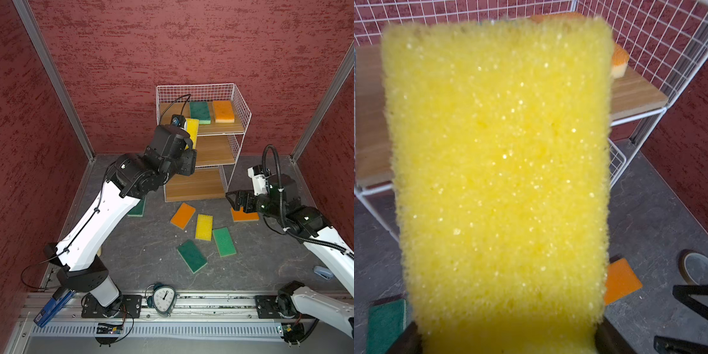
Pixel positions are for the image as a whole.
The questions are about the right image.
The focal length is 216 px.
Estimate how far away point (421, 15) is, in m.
0.358
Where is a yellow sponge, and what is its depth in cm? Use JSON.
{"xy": [496, 166], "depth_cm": 6.2}
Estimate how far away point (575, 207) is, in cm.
6.5
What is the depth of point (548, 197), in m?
0.064
